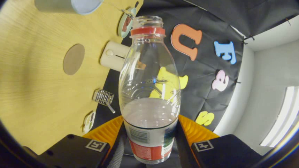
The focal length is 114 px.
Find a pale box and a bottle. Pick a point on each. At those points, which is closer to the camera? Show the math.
Pale box: at (112, 55), depth ≈ 44.2 cm
Bottle: at (149, 87), depth ≈ 9.1 cm
Compare the depths: 9.1 < 44.2
Closer: bottle
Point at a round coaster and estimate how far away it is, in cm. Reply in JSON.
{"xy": [73, 59], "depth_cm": 24.4}
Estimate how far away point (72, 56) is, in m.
0.235
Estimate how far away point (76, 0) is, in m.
0.054
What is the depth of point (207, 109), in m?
1.067
